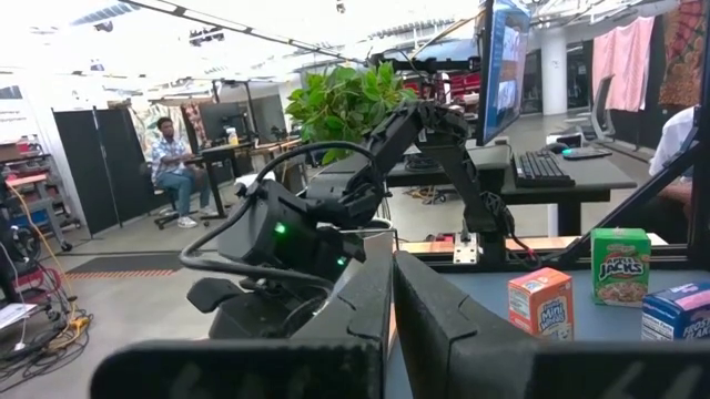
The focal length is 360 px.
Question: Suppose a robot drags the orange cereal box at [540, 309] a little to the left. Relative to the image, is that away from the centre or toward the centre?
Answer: Toward the centre

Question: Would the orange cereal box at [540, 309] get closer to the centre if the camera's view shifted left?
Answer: No

